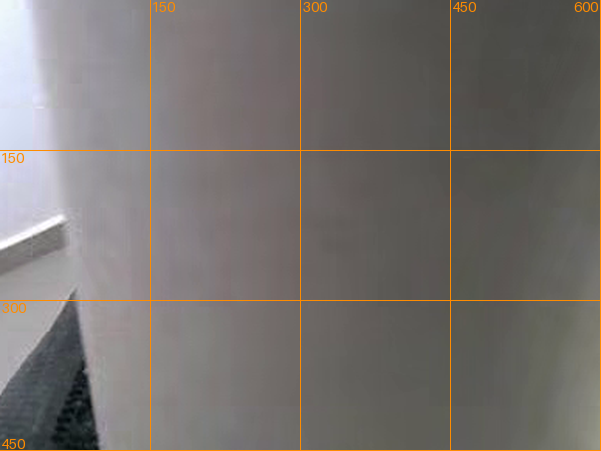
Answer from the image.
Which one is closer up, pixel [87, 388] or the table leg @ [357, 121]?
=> table leg @ [357, 121]
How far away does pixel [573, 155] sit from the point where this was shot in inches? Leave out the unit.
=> 1.8
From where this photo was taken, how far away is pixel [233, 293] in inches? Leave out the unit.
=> 2.0
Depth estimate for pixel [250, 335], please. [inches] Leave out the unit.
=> 2.0
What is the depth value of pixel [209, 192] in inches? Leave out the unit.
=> 1.8
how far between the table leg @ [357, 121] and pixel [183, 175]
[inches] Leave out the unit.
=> 0.5
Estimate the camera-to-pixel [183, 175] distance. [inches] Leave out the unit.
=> 1.8
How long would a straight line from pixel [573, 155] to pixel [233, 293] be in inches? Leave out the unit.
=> 1.0
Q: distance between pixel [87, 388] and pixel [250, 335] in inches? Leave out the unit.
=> 1.0
